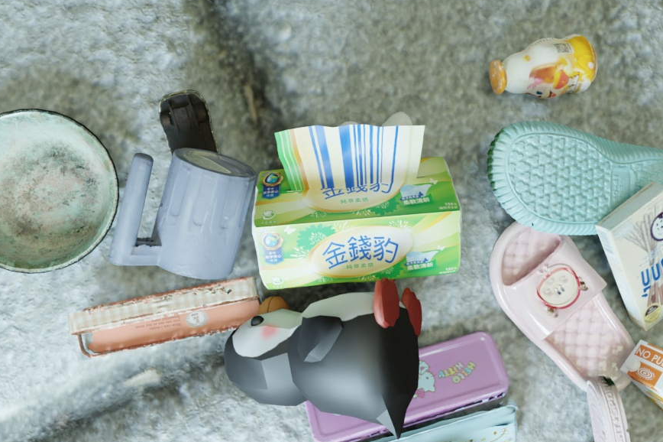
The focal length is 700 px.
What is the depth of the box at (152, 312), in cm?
69.7
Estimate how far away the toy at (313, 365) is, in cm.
66.8
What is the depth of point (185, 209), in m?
0.616
